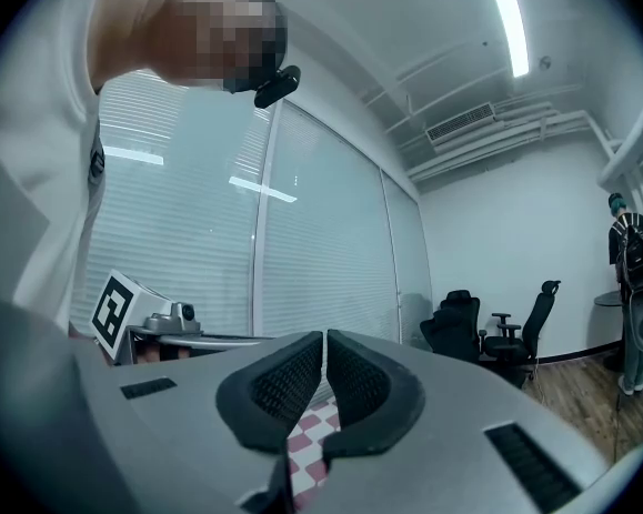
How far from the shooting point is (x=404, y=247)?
1.528 meters

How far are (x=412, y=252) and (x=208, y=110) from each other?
6.463 feet

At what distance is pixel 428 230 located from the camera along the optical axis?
2.158 metres

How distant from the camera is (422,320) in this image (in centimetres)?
160.4

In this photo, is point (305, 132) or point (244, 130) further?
point (305, 132)

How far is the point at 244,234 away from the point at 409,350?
2.066 ft

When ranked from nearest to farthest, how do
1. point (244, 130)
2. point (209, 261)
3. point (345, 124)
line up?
point (209, 261) → point (244, 130) → point (345, 124)

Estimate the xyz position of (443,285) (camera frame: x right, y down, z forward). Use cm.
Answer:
(167.8, 42.0, 198.2)

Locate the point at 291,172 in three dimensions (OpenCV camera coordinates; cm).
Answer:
(-15.2, -41.8, 77.0)

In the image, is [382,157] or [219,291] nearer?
[219,291]

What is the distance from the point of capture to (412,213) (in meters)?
1.917

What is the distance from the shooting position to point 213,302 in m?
0.493

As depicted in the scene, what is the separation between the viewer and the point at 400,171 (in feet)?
6.190

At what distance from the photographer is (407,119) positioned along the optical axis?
1429 mm

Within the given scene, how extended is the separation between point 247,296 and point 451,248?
248.6cm

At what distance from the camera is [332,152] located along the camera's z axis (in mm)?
1020

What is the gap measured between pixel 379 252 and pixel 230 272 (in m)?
0.974

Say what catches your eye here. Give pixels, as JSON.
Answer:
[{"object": "checked cloth", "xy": [309, 441]}]
